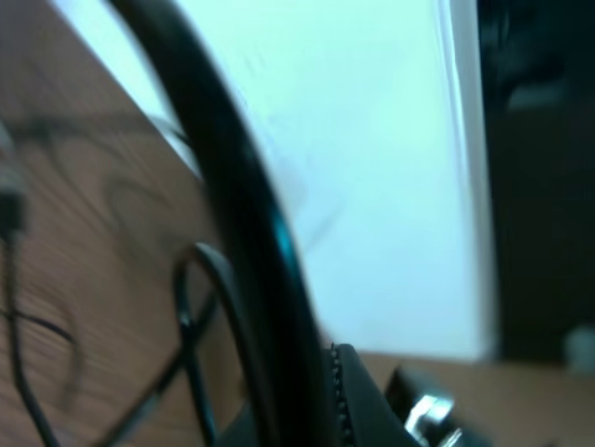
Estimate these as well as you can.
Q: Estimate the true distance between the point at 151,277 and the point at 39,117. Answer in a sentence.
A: That's roughly 8.4 in.
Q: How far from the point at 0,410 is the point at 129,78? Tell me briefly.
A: Looks like 13.5 in.
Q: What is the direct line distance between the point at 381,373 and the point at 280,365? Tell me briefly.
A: Roughly 40.4 in.
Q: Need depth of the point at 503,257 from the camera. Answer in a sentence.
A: The point at 503,257 sits about 27.7 in away.
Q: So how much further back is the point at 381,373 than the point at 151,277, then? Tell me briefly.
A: 19.6 in farther.
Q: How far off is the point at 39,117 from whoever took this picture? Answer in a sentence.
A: It's 15.2 in away.
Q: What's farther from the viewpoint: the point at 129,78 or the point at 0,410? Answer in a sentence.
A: It's the point at 129,78.
